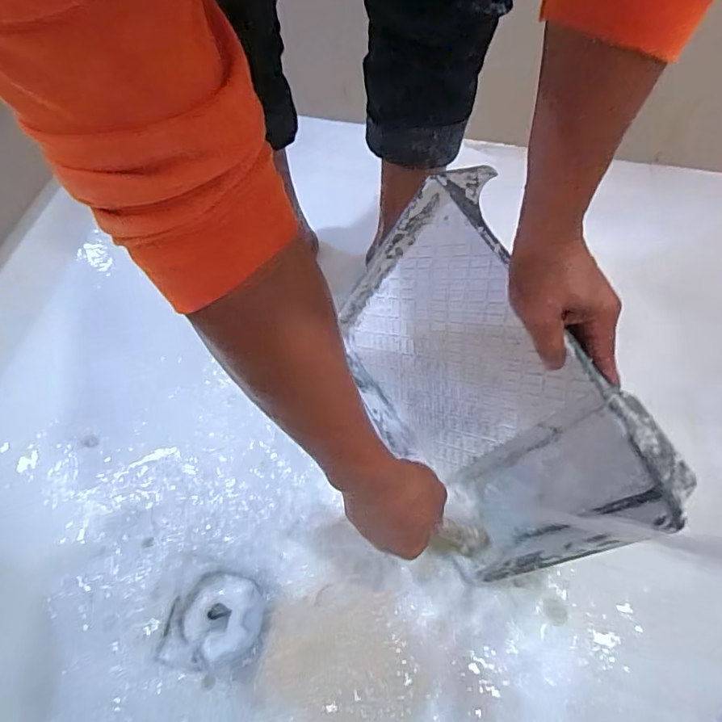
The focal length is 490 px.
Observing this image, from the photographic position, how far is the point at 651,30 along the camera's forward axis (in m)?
0.27

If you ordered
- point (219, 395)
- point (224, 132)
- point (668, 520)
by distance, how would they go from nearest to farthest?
point (224, 132) → point (668, 520) → point (219, 395)

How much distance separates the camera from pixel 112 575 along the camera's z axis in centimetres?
58.2

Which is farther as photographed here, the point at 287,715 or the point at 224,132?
the point at 287,715

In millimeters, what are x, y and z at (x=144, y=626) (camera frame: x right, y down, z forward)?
(-246, 301, 558)

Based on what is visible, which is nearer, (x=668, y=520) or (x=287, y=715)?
(x=668, y=520)

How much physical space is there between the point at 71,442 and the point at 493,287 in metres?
0.58

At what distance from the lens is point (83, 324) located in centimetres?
77.6

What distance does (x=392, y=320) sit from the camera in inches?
22.77

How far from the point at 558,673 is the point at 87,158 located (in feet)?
2.06

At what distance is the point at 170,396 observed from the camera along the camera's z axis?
70.7 centimetres

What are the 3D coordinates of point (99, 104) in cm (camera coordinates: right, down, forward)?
(-10.7, -10.5, 20.2)

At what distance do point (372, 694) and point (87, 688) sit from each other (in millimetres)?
306

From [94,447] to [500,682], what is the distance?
574mm

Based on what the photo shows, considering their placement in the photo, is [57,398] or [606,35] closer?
[606,35]

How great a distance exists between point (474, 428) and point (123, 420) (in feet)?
1.58

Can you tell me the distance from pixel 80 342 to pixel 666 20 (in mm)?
796

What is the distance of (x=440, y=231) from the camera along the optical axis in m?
0.49

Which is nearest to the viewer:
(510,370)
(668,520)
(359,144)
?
(668,520)

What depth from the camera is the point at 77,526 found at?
1.992ft

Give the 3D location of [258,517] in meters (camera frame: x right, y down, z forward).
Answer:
(-0.129, 0.196, 0.618)

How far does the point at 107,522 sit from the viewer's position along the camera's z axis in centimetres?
61.2

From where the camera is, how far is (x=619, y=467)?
1.462ft
